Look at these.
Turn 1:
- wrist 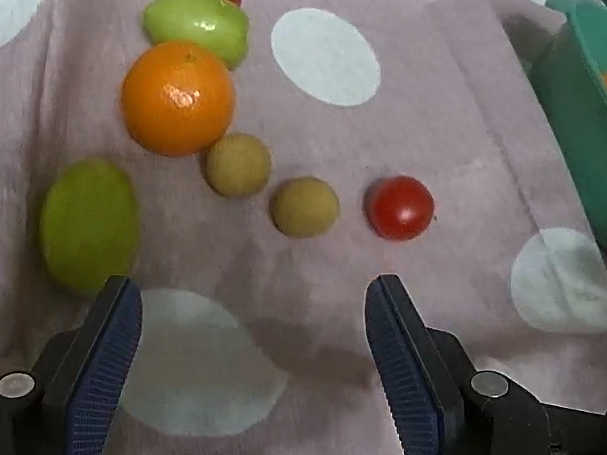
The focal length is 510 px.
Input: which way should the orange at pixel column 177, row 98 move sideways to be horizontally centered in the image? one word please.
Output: right
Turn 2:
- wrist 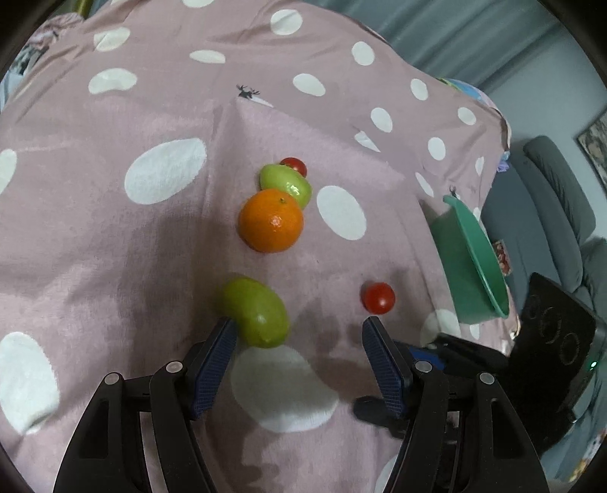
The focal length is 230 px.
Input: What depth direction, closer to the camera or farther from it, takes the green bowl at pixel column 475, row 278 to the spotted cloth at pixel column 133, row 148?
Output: closer
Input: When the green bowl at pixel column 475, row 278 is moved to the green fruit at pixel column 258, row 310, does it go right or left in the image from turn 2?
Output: left
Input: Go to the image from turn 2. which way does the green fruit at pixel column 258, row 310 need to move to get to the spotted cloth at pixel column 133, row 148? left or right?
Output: left
